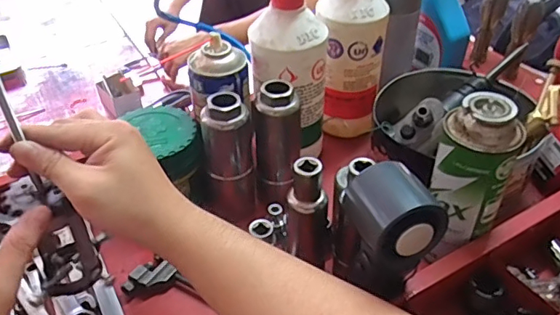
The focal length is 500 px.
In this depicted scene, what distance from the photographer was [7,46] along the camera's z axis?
6.617 feet

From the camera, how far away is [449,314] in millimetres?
469

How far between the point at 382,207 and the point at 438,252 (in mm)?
176

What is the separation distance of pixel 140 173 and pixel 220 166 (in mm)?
156

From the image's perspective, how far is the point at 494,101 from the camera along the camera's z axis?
42.4 cm

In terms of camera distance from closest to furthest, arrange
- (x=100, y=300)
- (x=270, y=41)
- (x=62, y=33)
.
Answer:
(x=100, y=300) < (x=270, y=41) < (x=62, y=33)

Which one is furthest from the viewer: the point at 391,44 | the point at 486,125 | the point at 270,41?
the point at 391,44

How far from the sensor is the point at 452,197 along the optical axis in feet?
1.493

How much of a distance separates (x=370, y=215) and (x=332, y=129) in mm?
314

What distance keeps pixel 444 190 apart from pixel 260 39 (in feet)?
0.801

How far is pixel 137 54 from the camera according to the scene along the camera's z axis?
76.29 inches

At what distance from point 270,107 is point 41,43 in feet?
6.246

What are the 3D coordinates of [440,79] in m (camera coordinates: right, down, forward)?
(0.203, -0.099, 0.637)

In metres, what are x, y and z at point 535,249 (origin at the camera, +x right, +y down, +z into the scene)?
(0.265, 0.095, 0.523)

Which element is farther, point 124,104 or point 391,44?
point 124,104

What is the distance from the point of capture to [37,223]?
0.374 meters

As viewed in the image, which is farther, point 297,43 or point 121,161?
point 297,43

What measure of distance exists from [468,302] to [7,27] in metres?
2.301

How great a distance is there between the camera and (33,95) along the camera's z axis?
1746 mm

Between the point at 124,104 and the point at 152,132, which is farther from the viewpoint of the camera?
the point at 124,104

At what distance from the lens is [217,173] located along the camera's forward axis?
20.93 inches

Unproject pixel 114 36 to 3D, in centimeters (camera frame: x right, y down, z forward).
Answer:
(-69.4, -50.8, 211.6)

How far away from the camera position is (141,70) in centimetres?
176.3
